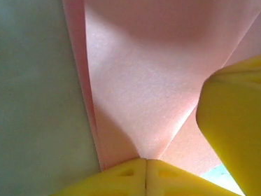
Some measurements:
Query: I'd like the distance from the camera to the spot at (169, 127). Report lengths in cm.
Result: Roughly 9.1 centimeters from the viewpoint.
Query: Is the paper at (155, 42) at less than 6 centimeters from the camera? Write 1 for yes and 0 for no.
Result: 0
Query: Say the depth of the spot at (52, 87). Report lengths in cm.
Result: About 6.8 centimeters from the camera.
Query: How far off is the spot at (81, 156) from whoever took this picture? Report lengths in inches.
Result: 3.2 inches or so.
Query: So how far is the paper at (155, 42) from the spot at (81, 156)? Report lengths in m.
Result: It's about 0.039 meters.
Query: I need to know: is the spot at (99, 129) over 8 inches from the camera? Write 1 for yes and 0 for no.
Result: 0
